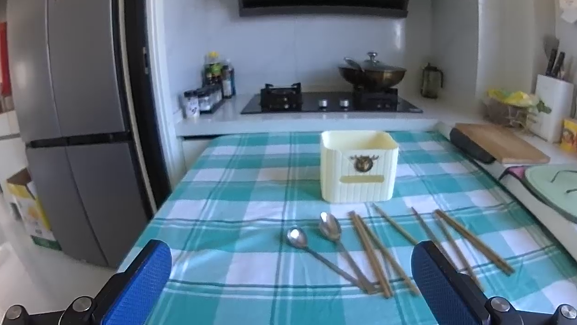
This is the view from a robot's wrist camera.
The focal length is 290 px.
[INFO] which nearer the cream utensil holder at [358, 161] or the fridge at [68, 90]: the cream utensil holder
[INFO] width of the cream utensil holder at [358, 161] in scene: 16.1 cm
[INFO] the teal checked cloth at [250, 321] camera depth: 33.8 cm
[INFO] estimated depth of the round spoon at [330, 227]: 50.6 cm
